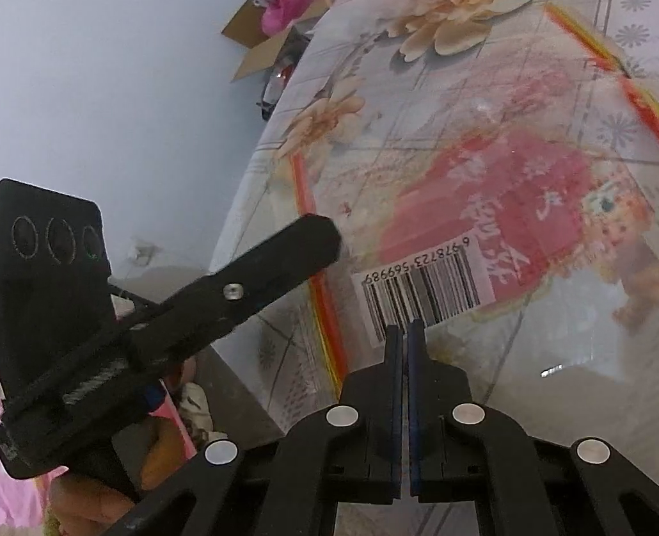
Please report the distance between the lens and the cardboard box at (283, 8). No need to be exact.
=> About 44in
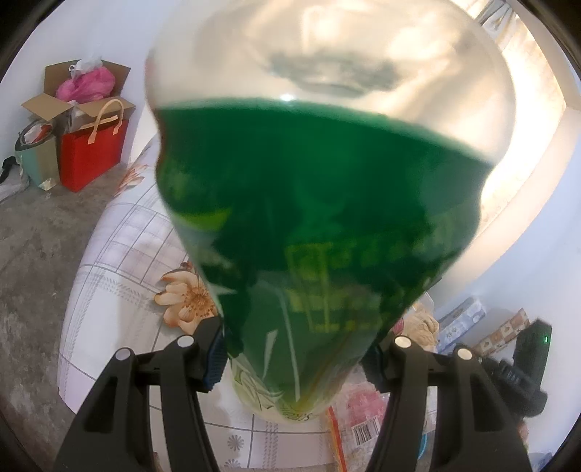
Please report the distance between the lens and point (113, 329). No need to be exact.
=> About 5in
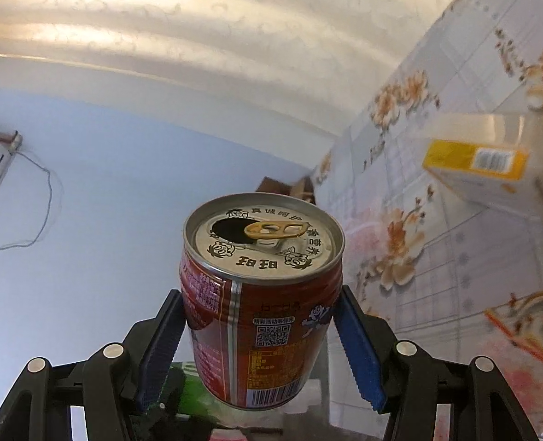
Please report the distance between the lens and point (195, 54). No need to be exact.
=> About 42in
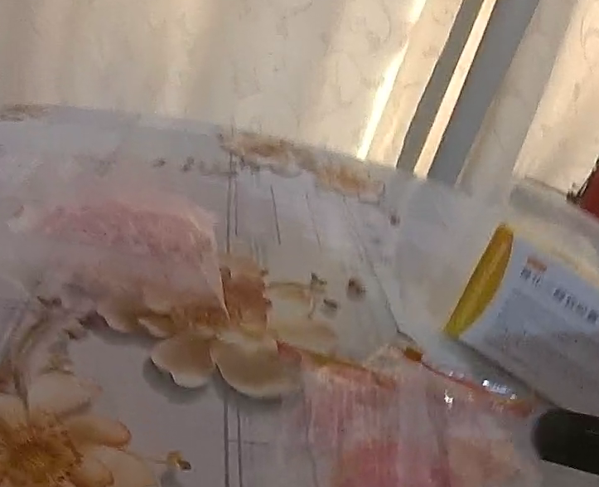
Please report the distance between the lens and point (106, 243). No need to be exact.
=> About 9in
